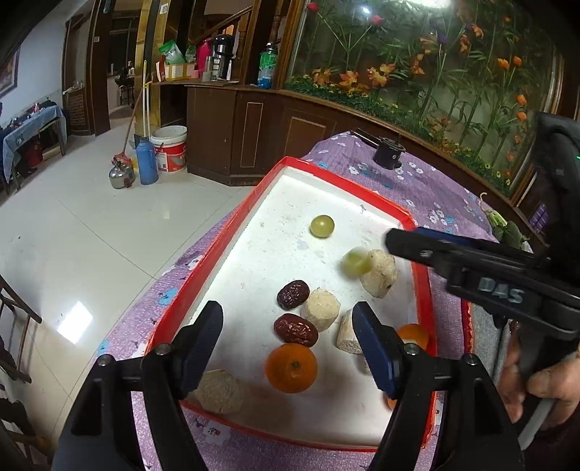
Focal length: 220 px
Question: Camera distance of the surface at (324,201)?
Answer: It's roughly 28.8 centimeters from the lens.

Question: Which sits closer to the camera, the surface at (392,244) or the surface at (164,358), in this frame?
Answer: The surface at (164,358) is closer.

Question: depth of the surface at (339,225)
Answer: The surface at (339,225) sits about 26.2 centimeters away.

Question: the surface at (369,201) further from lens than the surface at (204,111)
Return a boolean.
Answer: False

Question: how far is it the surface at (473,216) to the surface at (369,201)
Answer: My estimate is 41.2 centimeters.

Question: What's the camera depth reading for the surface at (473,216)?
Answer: 44.3 centimeters or so.

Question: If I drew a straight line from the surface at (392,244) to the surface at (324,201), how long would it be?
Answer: They're about 16.1 centimeters apart.

